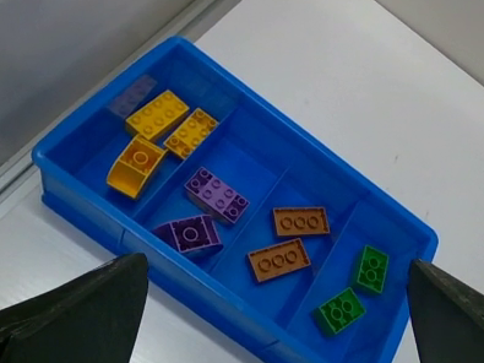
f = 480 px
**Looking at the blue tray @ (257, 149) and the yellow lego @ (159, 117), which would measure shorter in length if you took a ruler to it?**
The yellow lego

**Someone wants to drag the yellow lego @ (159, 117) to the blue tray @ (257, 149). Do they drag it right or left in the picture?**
Right

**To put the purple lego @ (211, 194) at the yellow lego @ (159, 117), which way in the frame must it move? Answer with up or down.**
Up

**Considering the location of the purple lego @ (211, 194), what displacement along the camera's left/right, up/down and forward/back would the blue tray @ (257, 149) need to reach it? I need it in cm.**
4.3 cm to the left, 5.2 cm down and 4.9 cm back

